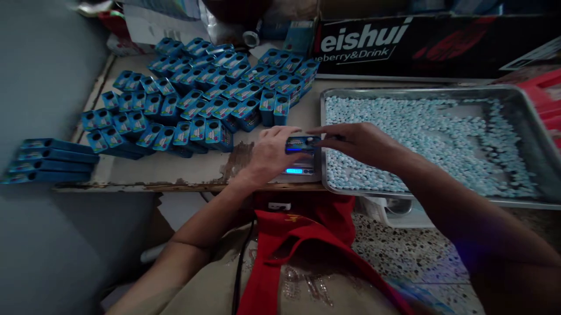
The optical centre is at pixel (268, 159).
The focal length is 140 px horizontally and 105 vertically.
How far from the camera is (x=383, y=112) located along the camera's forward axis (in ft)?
1.334

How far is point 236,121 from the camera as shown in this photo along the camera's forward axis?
38.4cm

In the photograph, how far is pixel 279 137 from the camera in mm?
239

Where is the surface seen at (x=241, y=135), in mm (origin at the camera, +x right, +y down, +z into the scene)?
(-83, -96, 424)

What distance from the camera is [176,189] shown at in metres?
0.382

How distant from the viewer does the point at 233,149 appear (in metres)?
0.412

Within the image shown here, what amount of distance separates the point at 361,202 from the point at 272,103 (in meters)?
1.002

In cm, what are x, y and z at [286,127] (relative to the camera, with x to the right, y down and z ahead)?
(3.2, -7.8, 25.9)

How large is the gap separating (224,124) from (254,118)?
80 mm

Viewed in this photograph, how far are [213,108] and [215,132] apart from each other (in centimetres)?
8.8

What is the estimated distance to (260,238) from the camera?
0.222 metres

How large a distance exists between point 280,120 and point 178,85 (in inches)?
13.25

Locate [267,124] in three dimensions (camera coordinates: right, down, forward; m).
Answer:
(-0.006, -0.136, 0.410)

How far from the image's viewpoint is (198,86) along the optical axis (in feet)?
1.276

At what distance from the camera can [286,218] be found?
31.0 cm

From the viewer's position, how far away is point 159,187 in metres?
0.391

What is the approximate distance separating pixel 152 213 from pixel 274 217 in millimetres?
826
